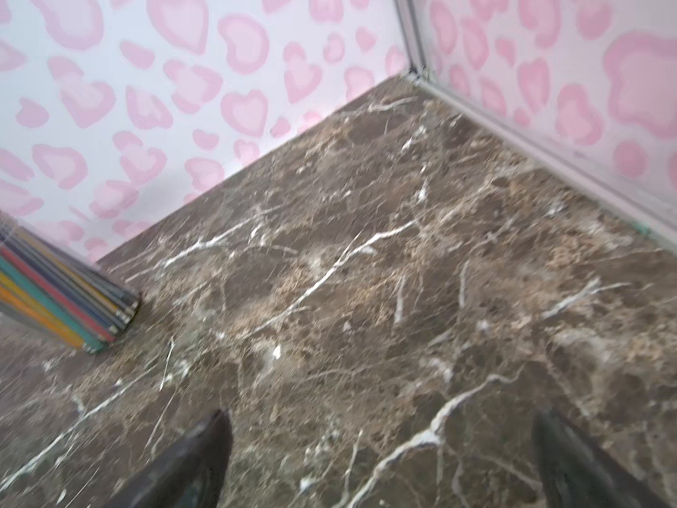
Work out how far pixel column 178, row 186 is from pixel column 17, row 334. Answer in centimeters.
Somewhere around 29.9 cm.
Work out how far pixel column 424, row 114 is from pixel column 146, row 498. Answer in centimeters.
Somewhere around 42.8 cm.
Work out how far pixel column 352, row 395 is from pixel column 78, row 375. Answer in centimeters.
Somewhere around 34.8 cm.
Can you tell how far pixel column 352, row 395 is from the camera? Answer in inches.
Close to 9.3 in.
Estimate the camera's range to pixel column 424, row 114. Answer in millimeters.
Depth: 403 mm.
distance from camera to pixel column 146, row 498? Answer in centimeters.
Pixel column 146, row 498 sits about 7.2 cm away.
